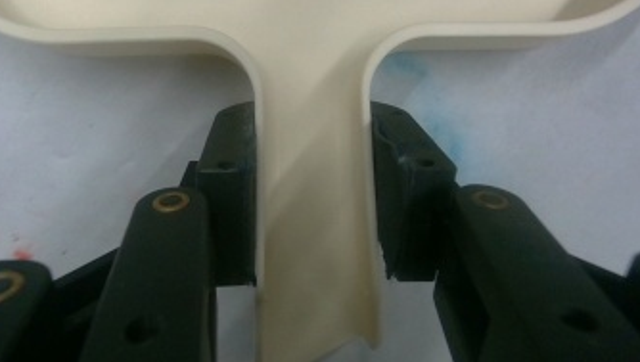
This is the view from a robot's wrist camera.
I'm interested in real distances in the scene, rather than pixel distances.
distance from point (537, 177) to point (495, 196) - 4.8 centimetres
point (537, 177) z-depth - 11.6 centimetres
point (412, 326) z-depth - 11.3 centimetres
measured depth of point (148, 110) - 10.7 centimetres
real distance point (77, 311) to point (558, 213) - 11.6 centimetres
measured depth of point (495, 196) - 7.7 centimetres
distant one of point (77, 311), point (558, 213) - point (558, 213)
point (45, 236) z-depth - 10.6 centimetres
